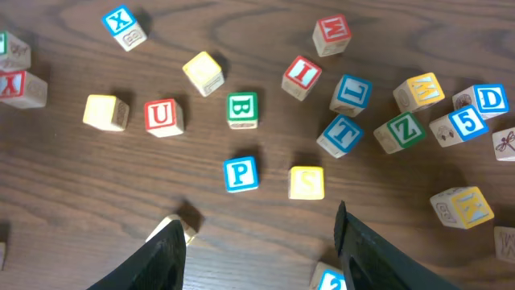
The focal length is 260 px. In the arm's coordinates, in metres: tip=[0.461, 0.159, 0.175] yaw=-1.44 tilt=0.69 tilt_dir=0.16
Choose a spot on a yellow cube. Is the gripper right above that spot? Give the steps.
Yellow cube: at (306, 176)
Going straight down, the gripper lands at: (259, 223)
Gap right in the picture ≈ 0.044 m
Gap up in the picture ≈ 0.045 m
Picture right, in the arm's axes = (cos(yaw), sin(yaw)) = (cos(-1.44), sin(-1.44)) = (0.130, -0.991)
Picture up, in the arm's axes = (-sin(yaw), cos(yaw)) = (0.991, 0.130)
Move = gap right × picture right + gap up × picture up = 0.044 × (0.130, -0.991) + 0.045 × (0.991, 0.130) = (0.050, -0.038) m
Goal = tip + move = (0.461, 0.159) + (0.050, -0.038) = (0.511, 0.121) m
Distance to move = √(0.050² + (-0.038)²) = 0.063 m
Lined up (within 0.02 m)? 0.063 ≥ 0.02, so no
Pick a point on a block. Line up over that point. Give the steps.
Block: at (301, 76)
Going straight down, the gripper lands at: (259, 223)
Gap right in the picture ≈ 0.042 m
Gap up in the picture ≈ 0.147 m
Picture right, in the arm's axes = (cos(yaw), sin(yaw)) = (cos(-1.44), sin(-1.44)) = (0.130, -0.991)
Picture up, in the arm's axes = (-sin(yaw), cos(yaw)) = (0.991, 0.130)
Move = gap right × picture right + gap up × picture up = 0.042 × (0.130, -0.991) + 0.147 × (0.991, 0.130) = (0.151, -0.023) m
Goal = tip + move = (0.461, 0.159) + (0.151, -0.023) = (0.612, 0.136) m
Distance to move = √(0.151² + (-0.023)²) = 0.153 m
Already lined up (within 0.02 m)? 0.153 ≥ 0.02, so no
